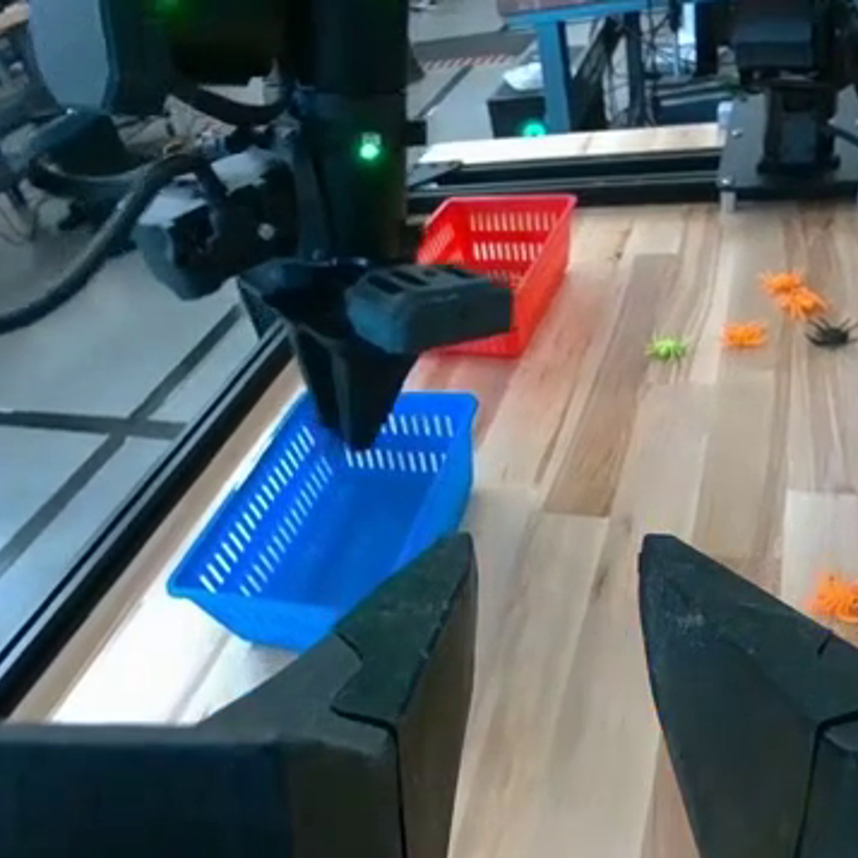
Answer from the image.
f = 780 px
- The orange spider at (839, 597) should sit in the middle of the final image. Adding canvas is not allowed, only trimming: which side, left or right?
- Left.
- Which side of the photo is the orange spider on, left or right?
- Right.
